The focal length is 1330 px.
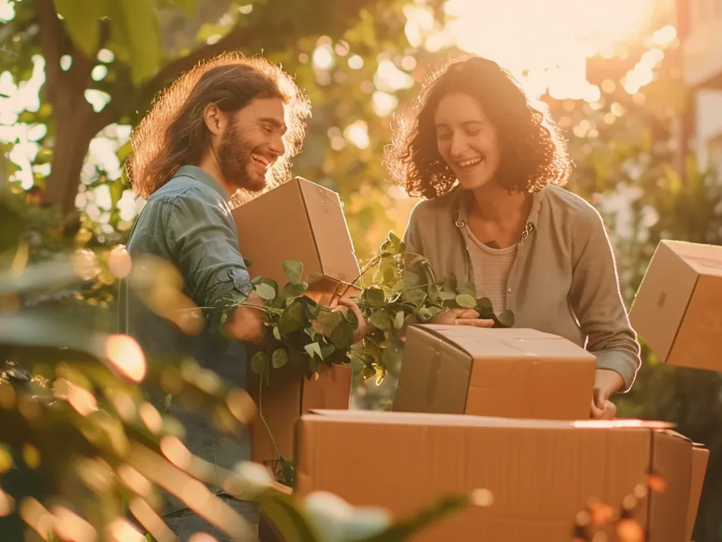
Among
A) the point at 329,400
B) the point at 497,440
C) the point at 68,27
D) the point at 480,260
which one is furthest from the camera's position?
the point at 480,260

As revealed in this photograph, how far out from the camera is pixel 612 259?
298 cm

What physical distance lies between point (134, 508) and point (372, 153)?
11738 mm

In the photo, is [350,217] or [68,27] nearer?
[68,27]

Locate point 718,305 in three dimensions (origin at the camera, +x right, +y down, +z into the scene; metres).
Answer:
(0.78, 0.07, 2.86)

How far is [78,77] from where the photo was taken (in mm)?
5948

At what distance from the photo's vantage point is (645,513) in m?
1.83

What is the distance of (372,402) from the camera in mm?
10967

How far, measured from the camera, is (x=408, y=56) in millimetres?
12160

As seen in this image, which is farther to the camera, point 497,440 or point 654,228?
point 654,228

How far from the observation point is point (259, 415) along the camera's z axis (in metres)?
2.46

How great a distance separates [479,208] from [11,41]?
3.25 meters

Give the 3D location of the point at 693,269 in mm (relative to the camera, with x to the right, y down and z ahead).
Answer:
(712, -3, 2808)

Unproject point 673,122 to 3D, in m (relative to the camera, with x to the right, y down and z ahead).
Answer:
(3.51, -1.66, 14.74)

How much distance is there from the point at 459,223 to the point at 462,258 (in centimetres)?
9

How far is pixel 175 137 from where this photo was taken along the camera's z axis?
2918 mm

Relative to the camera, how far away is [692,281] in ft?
9.22

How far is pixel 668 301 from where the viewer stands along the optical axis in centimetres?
295

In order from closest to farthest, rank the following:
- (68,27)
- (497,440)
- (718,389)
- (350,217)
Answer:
1. (68,27)
2. (497,440)
3. (718,389)
4. (350,217)

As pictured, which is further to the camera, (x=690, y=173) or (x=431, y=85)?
(x=690, y=173)

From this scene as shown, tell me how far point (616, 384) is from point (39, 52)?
4032mm

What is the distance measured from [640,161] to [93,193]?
28.8 ft

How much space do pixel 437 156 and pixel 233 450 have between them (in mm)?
1052
